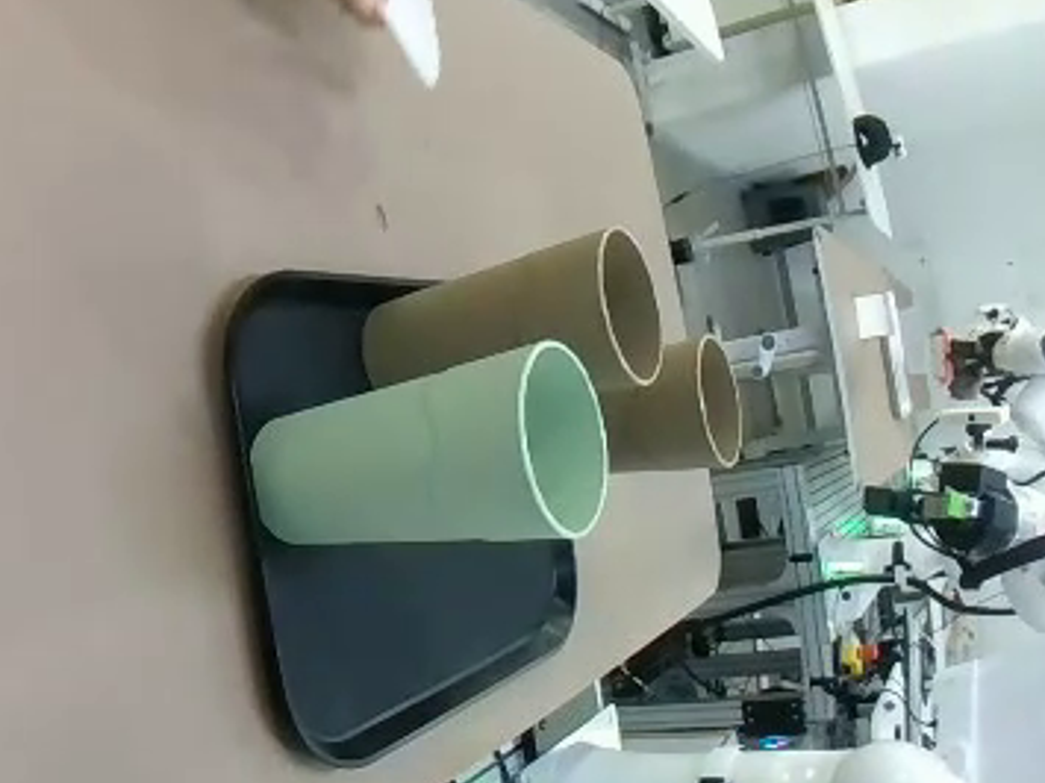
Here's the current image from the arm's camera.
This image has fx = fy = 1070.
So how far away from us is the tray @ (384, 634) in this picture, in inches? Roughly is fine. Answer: ~24 in
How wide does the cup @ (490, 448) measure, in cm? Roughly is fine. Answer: ~7 cm
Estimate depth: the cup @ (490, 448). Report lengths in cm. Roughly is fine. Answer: ~43 cm
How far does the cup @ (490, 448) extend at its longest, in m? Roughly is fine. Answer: ~0.17 m
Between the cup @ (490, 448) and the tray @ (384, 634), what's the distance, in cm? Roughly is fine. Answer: ~20 cm
